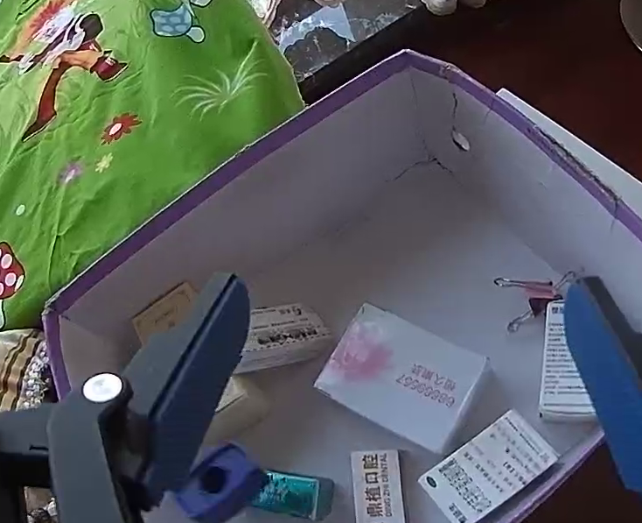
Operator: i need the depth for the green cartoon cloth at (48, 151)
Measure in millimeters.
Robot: 408 millimeters.
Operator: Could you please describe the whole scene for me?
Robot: An open box with a white interior and purple rim holds several small cartons, a binder clip and a few other small items. Blue and black gripper fingers reach in from the sides, and a bright green cloth with cartoon prints lies beside the box. A dark brown surface is visible in the background.
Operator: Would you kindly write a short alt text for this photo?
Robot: A gripper reaches over an open white box with purple edges that holds several small packages.
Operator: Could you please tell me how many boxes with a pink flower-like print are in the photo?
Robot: There is one box with a pink flower-like print.
